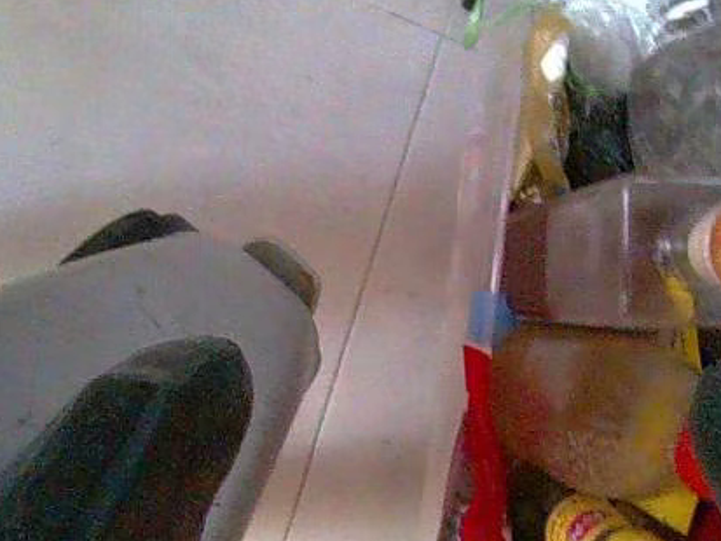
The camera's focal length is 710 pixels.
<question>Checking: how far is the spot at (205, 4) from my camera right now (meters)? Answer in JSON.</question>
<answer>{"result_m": 0.579}</answer>
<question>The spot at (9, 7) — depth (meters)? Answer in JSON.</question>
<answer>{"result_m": 0.555}</answer>
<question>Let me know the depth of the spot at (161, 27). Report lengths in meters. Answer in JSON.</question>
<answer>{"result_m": 0.575}</answer>
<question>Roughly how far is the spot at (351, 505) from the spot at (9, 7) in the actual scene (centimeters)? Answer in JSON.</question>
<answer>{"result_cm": 47.7}</answer>
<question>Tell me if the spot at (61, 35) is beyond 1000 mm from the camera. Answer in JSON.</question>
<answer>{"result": false}</answer>
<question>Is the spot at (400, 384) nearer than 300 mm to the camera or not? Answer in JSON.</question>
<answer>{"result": false}</answer>
